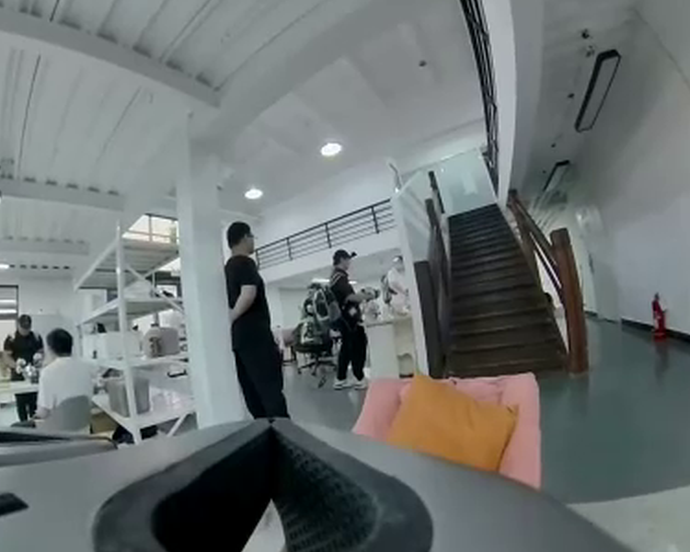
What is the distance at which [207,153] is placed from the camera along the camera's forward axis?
1911 mm

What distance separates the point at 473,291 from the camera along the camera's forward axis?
397.9 cm

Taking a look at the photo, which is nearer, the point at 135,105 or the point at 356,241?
the point at 135,105

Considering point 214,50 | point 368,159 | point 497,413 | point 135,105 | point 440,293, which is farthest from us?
point 368,159

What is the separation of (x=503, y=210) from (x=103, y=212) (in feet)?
23.322

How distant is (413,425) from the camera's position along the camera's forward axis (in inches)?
33.14

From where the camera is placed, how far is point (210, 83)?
5.298 feet

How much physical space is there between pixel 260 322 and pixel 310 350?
100.80 inches

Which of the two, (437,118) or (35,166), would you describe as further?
(437,118)

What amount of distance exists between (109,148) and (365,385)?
3.652 meters

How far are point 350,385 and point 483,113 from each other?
23.947ft

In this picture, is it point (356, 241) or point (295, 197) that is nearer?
point (356, 241)

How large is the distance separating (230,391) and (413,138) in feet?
25.499

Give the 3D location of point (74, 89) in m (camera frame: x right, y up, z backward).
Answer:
(-1.743, 1.349, -1.113)

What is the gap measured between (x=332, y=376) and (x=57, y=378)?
11.151 ft

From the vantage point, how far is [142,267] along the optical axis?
7.088 ft

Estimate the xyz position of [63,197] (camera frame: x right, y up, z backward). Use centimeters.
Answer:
(-287.6, 88.4, -191.4)

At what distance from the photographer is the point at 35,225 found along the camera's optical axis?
232.4cm

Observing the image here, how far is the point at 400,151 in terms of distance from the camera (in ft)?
25.369

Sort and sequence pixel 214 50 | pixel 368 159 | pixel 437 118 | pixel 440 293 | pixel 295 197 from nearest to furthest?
pixel 214 50 → pixel 440 293 → pixel 437 118 → pixel 368 159 → pixel 295 197

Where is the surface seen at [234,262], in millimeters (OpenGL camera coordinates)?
(-776, 103, -1860)

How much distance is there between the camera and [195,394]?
1606 millimetres

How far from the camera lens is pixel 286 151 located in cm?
685.4
